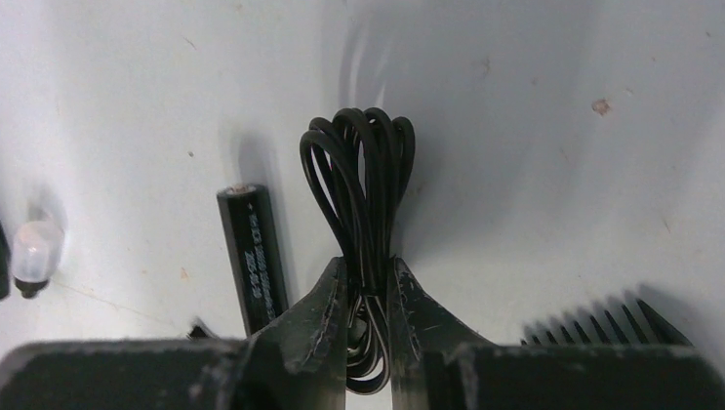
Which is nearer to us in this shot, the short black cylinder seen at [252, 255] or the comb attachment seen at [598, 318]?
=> the comb attachment
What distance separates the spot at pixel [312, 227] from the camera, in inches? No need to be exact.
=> 6 inches
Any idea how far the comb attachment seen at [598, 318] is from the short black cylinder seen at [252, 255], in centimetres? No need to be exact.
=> 12 centimetres
